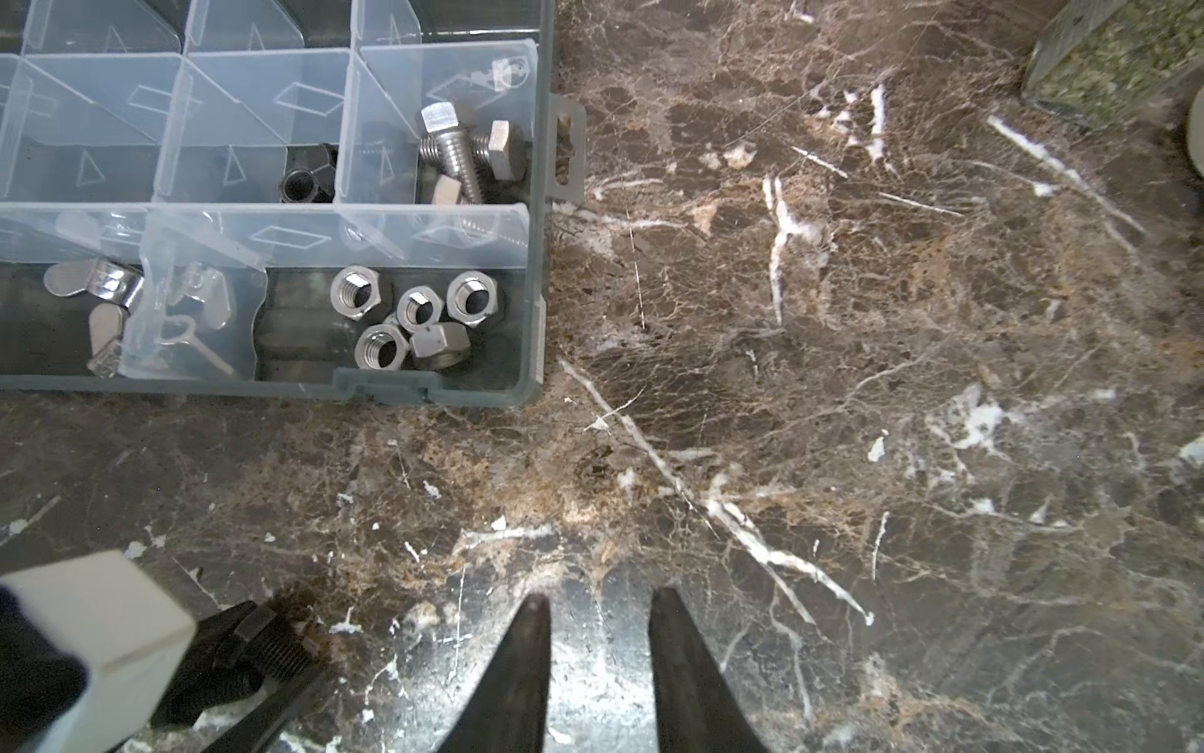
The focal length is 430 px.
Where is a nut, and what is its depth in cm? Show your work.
Position in the image: (441, 346)
Edges: (412, 351), (468, 340)
Span in pixels = sqrt((468 - 412)^2 + (351 - 340)^2) = 57 px
Real span ≈ 2.3 cm
Depth = focal length * real span / span in pixels = 430 * 2.3 / 57 = 17.4 cm
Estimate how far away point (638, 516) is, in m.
0.192
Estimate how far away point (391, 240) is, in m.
0.181
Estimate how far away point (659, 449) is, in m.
0.196
